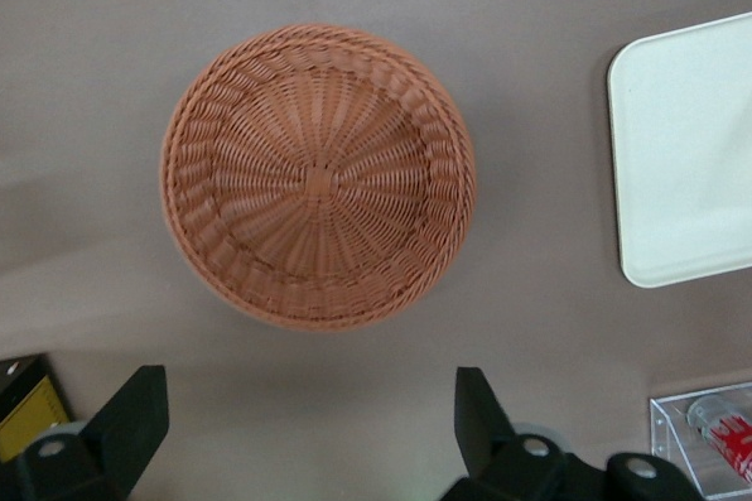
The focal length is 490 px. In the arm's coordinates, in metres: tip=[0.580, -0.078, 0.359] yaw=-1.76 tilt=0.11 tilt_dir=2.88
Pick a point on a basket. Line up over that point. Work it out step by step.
Basket: pixel (319, 176)
Going straight down, the gripper lands at: (339, 175)
Error right in the picture ~ -0.021 m
Error up in the picture ~ -0.001 m
Picture right, in the arm's axes = (cos(yaw), sin(yaw)) = (cos(-1.76), sin(-1.76)) = (-0.188, -0.982)
Picture up, in the arm's axes = (-sin(yaw), cos(yaw)) = (0.982, -0.188)
Move = error right * picture right + error up * picture up = -0.021 * (-0.188, -0.982) + (-0.001) * (0.982, -0.188) = (0.003, 0.021) m
New position = tip + move = (0.580, -0.078) + (0.003, 0.021) = (0.583, -0.057) m
Distance to move = sqrt(0.003**2 + 0.021**2) = 0.021 m
Lined up already (within 0.02 m)? 0.021 >= 0.02, so no
